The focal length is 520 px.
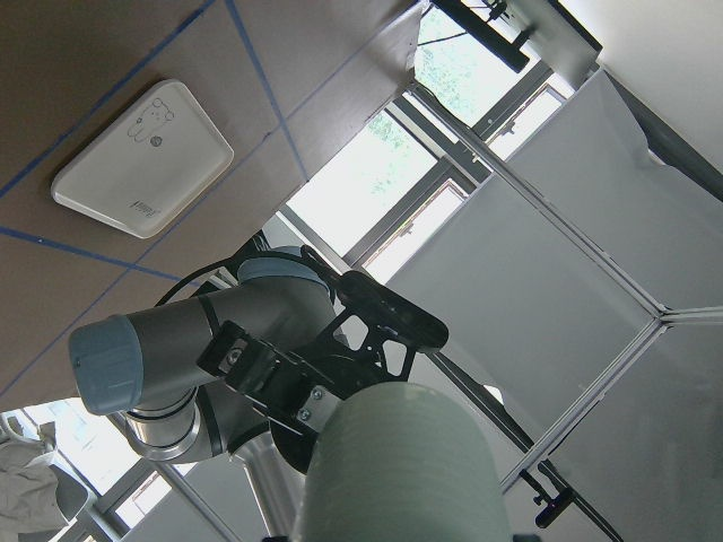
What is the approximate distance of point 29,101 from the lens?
1.748 feet

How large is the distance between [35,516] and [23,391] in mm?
1488

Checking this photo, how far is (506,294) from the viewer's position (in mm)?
2532

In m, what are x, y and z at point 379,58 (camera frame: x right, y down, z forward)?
(0.037, -0.460, 1.121)

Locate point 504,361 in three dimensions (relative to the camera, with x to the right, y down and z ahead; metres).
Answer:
(0.683, 0.424, 2.510)

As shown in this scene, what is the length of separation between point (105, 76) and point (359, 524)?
607 mm

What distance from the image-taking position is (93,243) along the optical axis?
82.7cm

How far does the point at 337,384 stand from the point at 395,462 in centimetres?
17.2

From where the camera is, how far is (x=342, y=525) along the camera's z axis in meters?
0.133

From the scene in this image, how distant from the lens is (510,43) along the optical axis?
1.149 meters

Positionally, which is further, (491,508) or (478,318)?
(478,318)

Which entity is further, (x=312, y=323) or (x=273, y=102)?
(x=273, y=102)

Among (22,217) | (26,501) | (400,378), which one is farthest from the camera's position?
(26,501)

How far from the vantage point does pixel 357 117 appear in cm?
129.8

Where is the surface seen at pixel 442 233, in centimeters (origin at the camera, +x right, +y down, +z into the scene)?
(39.4, -19.6, 256.0)

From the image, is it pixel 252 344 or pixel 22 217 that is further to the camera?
pixel 22 217

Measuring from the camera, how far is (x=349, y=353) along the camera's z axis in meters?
0.365

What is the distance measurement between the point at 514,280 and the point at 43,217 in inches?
85.96

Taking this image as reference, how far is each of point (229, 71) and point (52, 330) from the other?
570mm

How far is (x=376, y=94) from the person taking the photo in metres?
1.276

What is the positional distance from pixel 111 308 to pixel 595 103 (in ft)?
8.708

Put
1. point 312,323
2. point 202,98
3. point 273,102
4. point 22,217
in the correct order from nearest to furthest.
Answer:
point 312,323 < point 22,217 < point 202,98 < point 273,102

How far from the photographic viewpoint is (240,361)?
0.230 metres
